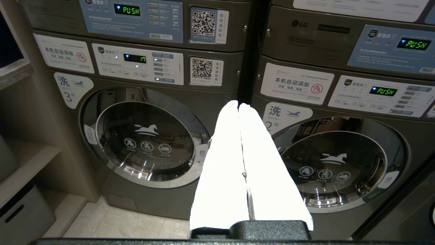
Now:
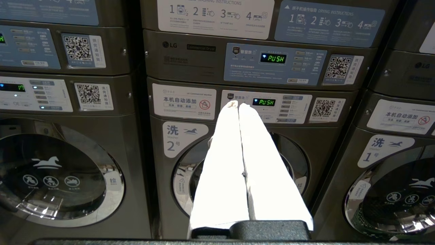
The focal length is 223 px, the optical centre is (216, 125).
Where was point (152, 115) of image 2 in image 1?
[257, 94]
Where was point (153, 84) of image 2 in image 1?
[268, 64]
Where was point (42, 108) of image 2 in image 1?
[157, 79]
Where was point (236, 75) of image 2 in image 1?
[362, 60]
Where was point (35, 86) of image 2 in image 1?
[156, 58]
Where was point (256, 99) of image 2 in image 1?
[375, 87]
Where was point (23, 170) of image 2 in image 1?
[125, 134]
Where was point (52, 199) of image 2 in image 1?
[145, 162]
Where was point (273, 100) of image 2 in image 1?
[394, 90]
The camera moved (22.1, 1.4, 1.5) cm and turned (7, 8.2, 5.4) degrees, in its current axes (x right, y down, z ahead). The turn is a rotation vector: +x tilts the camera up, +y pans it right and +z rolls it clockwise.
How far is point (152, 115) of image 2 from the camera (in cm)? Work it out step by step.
Match in image 1: (257, 94)
Lens distortion: small
Corrected for the turn = (257, 94) rotated by (-7, -8.2, -5.4) degrees = (223, 120)
Disparity in x = 223 - 152 = 71 px
Pixels from centre = 223 - 216 = 7 px
Depth = (focal length * move right - pixels from centre * move ahead) / disparity = (223 * 22.1 - 7 * 1.5) / 71 = (4928.3 - 10.5) / 71 = 4917.8 / 71 = 69.3 cm
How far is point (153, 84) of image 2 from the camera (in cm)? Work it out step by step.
Match in image 1: (268, 64)
Lens distortion: small
Corrected for the turn = (268, 64) rotated by (-7, -8.2, -5.4) degrees = (230, 91)
Disparity in x = 230 - 153 = 77 px
Pixels from centre = 230 - 216 = 14 px
Depth = (focal length * move right - pixels from centre * move ahead) / disparity = (223 * 22.1 - 14 * 1.5) / 77 = (4928.3 - 21) / 77 = 4907.3 / 77 = 63.7 cm
